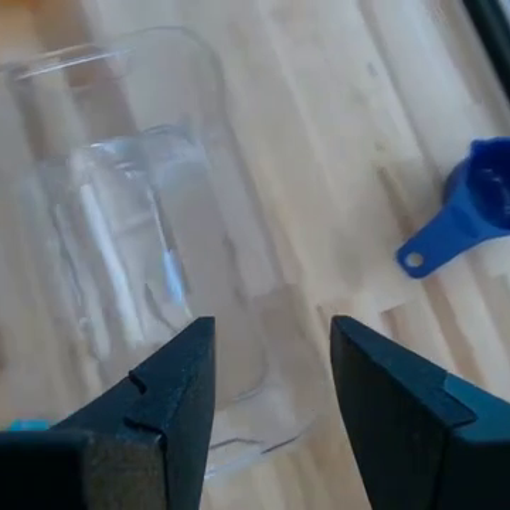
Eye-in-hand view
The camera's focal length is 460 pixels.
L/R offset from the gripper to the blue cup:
right by 0.212 meters
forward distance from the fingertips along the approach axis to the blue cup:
0.284 meters
